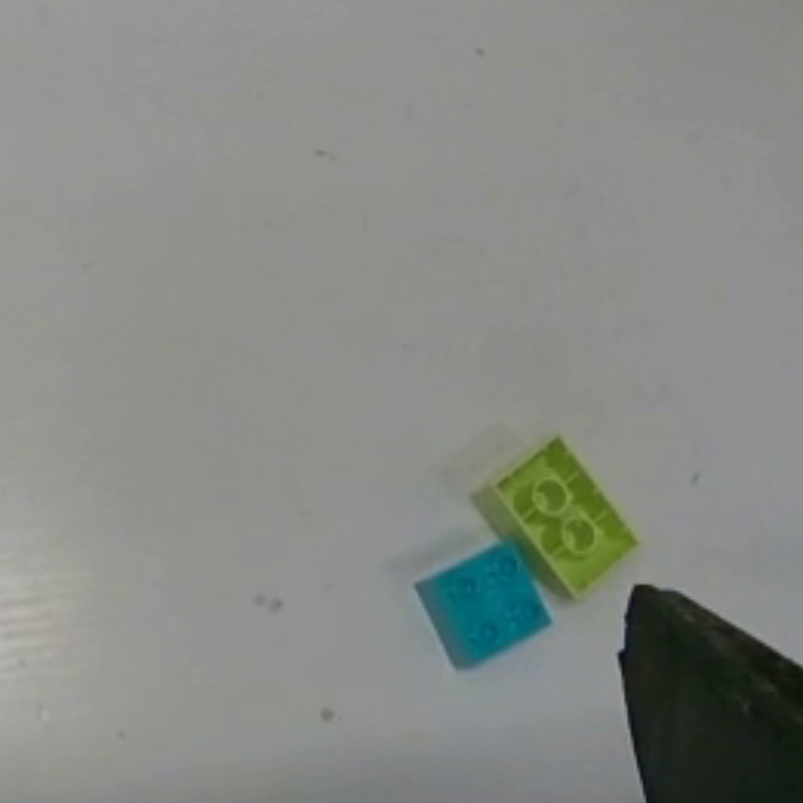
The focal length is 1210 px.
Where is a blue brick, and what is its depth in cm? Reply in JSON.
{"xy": [484, 607], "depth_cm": 38.9}
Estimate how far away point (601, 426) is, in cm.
43.3
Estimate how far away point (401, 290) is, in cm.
42.4
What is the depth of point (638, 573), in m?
0.42
